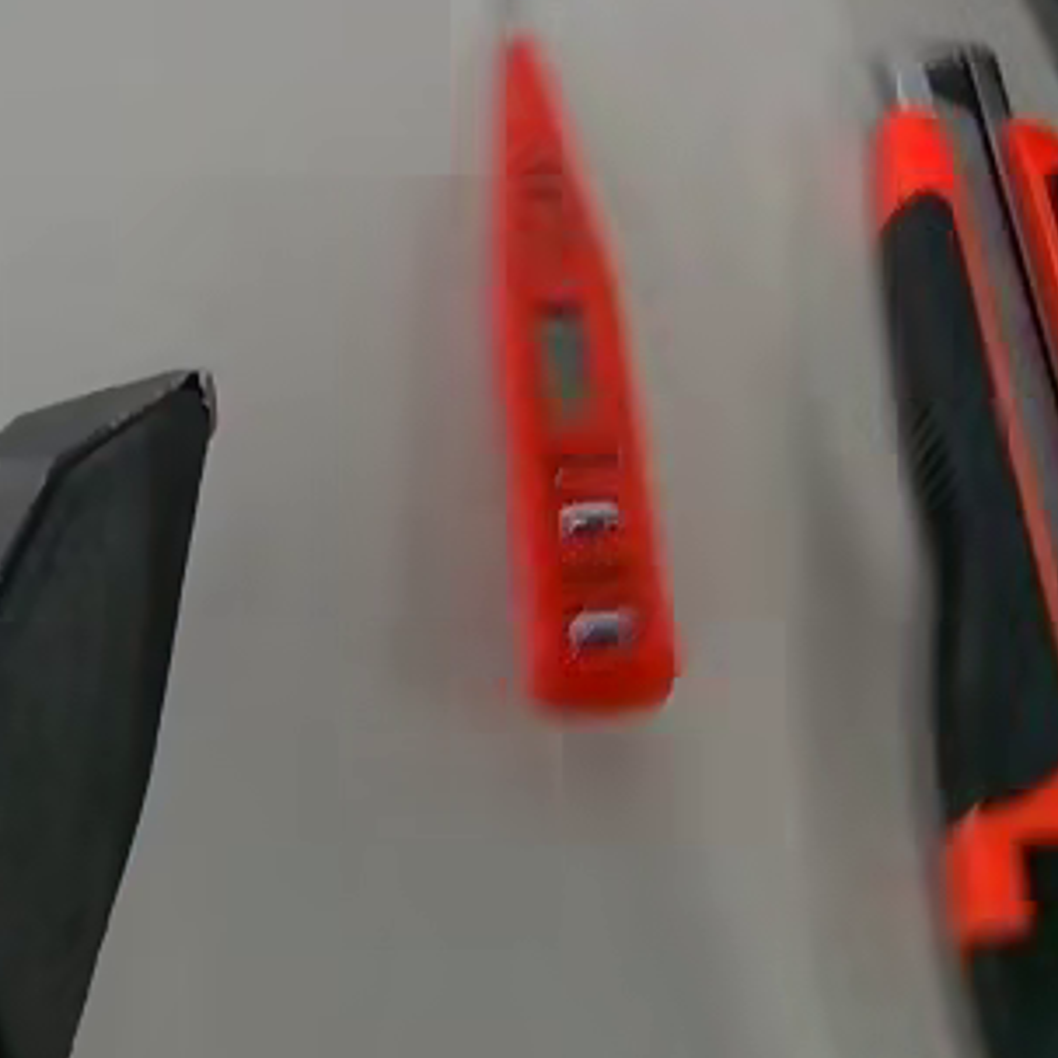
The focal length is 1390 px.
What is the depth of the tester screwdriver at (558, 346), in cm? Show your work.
Actual size ≈ 1.5 cm
Opposite edges: (498, 355), (622, 337)
Size in the image = √((622 − 498)² + (355 − 337)²) = 125 px
Depth = focal length × actual size ÷ size in the image = 1390 × 1.5 ÷ 125 = 16.7 cm
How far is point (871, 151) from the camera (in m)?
0.19
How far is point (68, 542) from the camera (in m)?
0.07
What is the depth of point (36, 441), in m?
0.08
